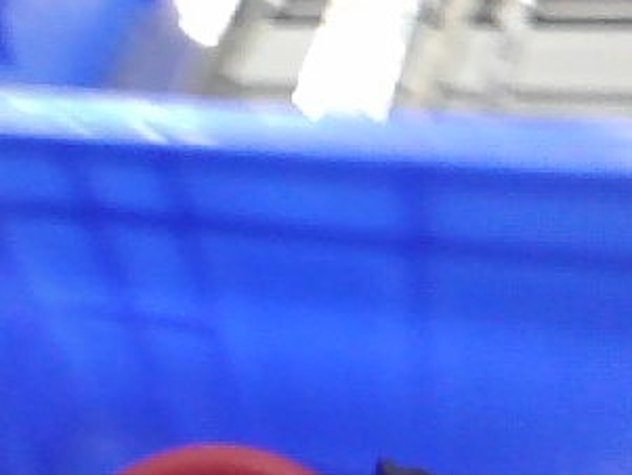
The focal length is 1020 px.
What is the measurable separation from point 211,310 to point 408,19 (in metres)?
0.265

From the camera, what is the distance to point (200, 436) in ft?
1.149

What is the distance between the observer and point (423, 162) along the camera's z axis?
0.237 meters

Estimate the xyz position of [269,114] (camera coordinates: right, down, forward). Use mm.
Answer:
(-11, -30, 250)

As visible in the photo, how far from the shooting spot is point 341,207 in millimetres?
253

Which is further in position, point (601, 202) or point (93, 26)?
point (93, 26)

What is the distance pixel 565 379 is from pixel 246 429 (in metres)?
0.108

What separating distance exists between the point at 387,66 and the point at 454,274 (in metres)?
0.237

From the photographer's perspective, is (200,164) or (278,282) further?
(278,282)

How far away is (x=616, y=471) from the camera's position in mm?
317

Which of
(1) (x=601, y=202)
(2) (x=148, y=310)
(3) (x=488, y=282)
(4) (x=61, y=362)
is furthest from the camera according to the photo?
(4) (x=61, y=362)

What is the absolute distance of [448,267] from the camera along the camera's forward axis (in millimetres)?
261

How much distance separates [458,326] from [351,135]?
6.6cm

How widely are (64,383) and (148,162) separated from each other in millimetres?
113

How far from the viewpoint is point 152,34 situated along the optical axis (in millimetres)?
515

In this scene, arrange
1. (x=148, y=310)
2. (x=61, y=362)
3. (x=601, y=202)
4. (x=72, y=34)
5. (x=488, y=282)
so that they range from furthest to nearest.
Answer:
(x=72, y=34), (x=61, y=362), (x=148, y=310), (x=488, y=282), (x=601, y=202)

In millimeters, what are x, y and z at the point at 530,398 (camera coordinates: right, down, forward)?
(60, 45, 296)

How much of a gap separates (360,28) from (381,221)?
10.71 inches

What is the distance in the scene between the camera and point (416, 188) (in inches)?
9.55

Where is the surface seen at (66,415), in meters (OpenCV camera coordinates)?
(-0.086, 0.061, 0.345)

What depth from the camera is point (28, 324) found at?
12.25 inches

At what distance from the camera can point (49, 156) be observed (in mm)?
263

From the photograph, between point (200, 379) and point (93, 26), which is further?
point (93, 26)
